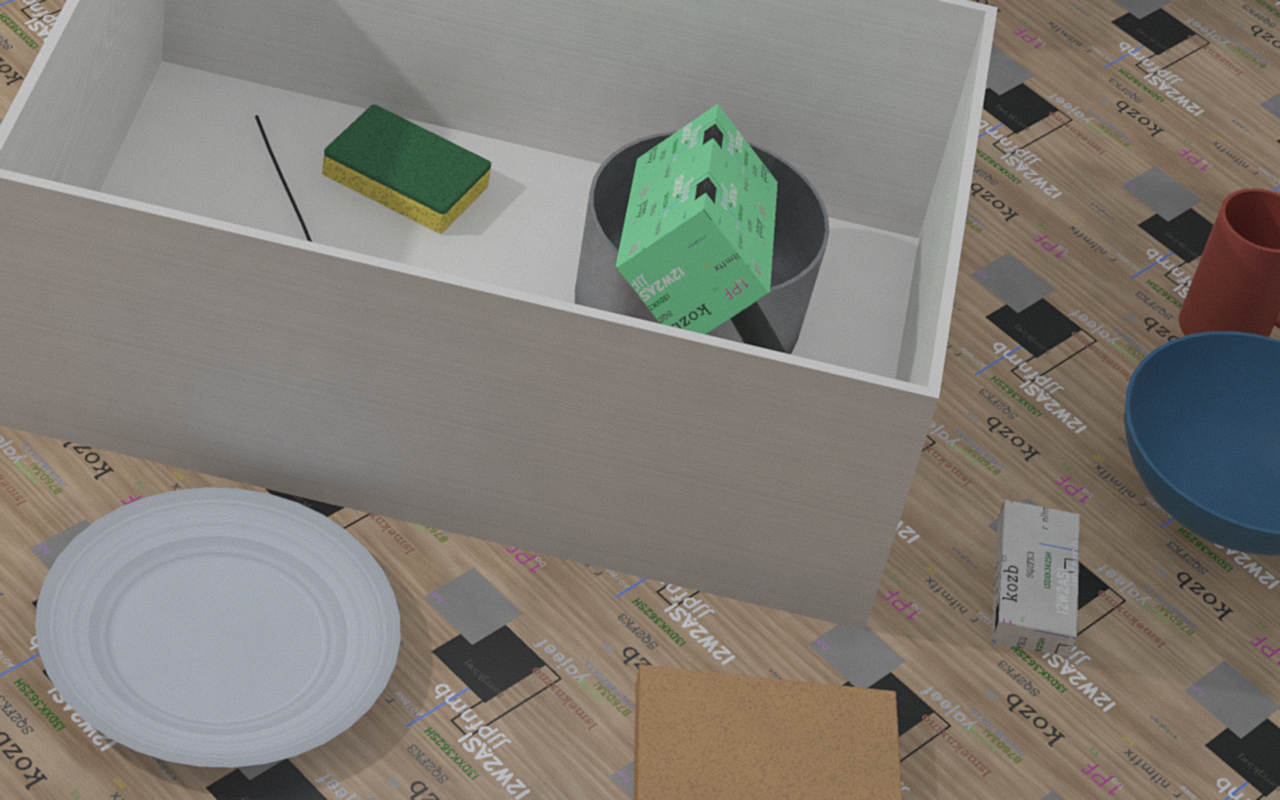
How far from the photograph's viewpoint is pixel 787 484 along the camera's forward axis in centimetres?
185.2

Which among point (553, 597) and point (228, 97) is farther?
point (228, 97)

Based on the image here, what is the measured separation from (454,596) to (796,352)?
347mm

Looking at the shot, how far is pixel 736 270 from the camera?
188.2 centimetres

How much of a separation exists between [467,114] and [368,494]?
393mm

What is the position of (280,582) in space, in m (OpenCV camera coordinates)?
(-0.230, 0.117, 1.881)

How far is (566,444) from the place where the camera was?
1862 mm

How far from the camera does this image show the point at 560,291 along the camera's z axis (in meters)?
2.110

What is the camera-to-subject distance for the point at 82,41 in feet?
6.403

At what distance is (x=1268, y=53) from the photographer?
244.3cm

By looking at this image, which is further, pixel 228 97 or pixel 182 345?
pixel 228 97

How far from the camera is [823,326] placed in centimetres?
212.6

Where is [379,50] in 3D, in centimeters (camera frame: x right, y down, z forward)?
(-19.3, -25.8, 217.6)

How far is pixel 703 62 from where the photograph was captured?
2131 millimetres

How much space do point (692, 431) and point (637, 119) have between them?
41.3 centimetres

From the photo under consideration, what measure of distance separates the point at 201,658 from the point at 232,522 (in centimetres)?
10.7
